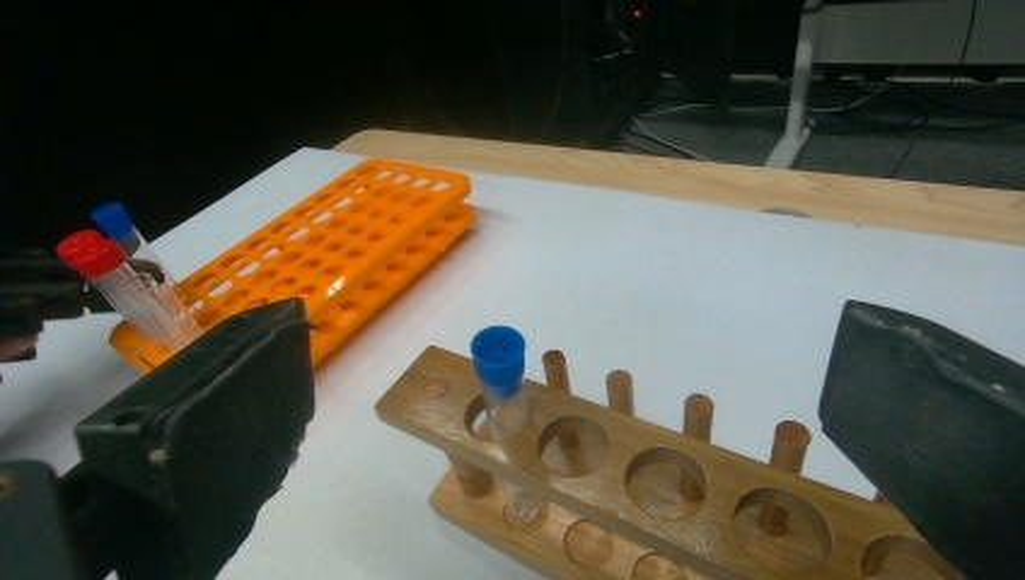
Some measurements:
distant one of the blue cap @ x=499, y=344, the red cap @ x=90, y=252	The red cap
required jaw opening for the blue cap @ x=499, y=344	1.4 centimeters
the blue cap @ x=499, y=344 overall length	2.1 centimeters
